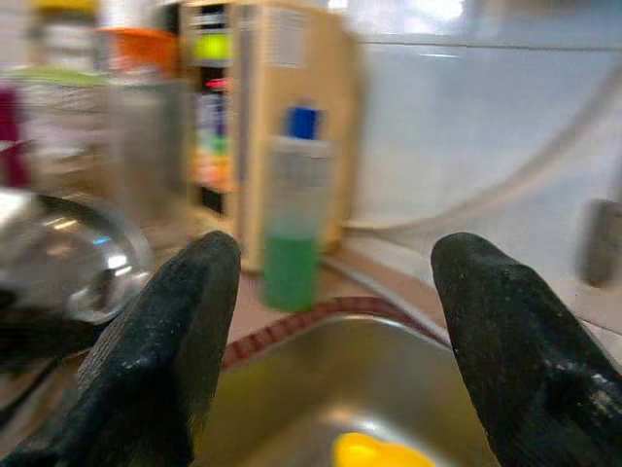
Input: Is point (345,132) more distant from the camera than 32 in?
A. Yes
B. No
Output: B
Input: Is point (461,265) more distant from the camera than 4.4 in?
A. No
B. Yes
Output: A
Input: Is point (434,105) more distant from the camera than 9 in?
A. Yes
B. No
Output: A
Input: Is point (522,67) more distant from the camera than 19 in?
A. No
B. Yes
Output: A
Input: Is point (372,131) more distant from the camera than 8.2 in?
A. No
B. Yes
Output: B
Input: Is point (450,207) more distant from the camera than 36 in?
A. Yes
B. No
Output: B
